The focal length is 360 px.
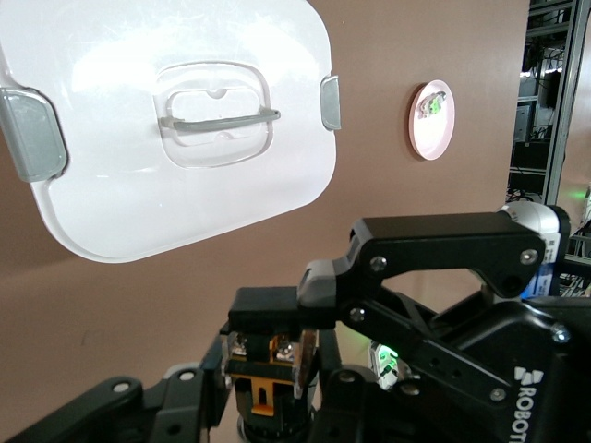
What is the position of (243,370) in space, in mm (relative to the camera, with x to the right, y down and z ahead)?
(-19, 50, 124)

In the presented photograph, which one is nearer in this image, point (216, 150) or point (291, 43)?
point (216, 150)

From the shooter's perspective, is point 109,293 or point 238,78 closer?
point 238,78

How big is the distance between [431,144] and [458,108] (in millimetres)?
162

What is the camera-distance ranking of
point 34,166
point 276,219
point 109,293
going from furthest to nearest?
point 276,219, point 109,293, point 34,166

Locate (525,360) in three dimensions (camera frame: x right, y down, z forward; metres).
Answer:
(0.077, 0.046, 0.120)

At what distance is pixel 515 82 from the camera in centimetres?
112.6

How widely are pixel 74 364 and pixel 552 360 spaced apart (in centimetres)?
51.2

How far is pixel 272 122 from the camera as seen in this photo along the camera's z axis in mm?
391

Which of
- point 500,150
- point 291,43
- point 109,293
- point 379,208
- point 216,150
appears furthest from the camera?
point 500,150

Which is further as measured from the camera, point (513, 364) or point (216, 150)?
point (216, 150)

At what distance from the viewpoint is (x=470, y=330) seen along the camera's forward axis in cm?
12.0

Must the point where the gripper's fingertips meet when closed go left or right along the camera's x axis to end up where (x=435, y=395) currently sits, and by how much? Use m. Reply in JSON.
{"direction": "right", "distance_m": 0.051}

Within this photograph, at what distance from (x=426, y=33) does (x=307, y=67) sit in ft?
1.690

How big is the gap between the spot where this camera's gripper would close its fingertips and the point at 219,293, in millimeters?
422

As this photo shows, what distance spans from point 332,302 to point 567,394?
0.087 meters

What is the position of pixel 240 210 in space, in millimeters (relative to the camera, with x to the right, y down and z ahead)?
(-62, -16, 387)

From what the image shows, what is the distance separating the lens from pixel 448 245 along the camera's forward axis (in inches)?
4.27

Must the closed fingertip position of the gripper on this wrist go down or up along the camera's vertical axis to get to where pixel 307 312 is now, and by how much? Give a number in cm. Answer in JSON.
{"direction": "up", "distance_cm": 3.3}

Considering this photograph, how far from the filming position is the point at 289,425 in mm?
132

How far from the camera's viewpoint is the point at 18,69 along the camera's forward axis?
24.4cm

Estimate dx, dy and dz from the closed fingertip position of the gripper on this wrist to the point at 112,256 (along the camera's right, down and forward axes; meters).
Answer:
(-0.151, -0.036, 0.144)

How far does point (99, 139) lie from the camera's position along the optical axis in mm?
284

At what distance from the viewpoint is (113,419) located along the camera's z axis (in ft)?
0.328

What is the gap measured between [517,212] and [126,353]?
499mm

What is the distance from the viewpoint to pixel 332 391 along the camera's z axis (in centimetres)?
11.0

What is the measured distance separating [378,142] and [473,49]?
437 millimetres
